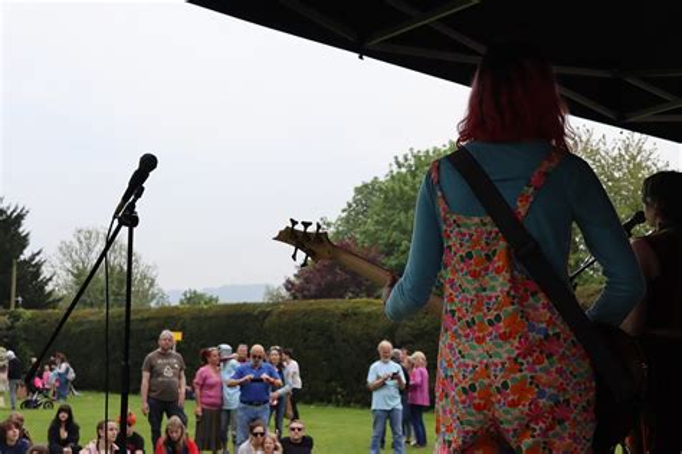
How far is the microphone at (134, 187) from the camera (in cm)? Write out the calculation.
Edges: (148, 152), (116, 217)
Physical size across the line of sight ≈ 31.0 cm
Apparent size = √((148 − 116)² + (217 − 152)²) = 72 px
Focal length ≈ 960 px
Depth = focal length × physical size ÷ apparent size = 960 × 31.0 ÷ 72 = 413.3 cm
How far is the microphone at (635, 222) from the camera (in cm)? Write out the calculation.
Edges: (644, 212), (625, 231)
Physical size across the line of sight ≈ 10.4 cm
Apparent size = √((644 − 625)² + (231 − 212)²) = 27 px
Depth = focal length × physical size ÷ apparent size = 960 × 10.4 ÷ 27 = 369.8 cm
